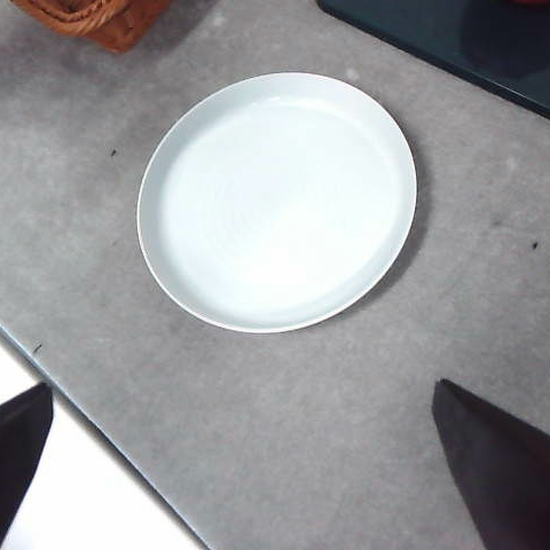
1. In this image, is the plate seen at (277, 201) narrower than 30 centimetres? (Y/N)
Y
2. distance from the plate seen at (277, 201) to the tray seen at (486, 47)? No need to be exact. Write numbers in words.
seventeen centimetres
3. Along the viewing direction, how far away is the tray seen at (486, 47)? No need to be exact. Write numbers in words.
thirty-five centimetres
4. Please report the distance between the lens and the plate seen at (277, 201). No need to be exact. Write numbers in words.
thirty-five centimetres
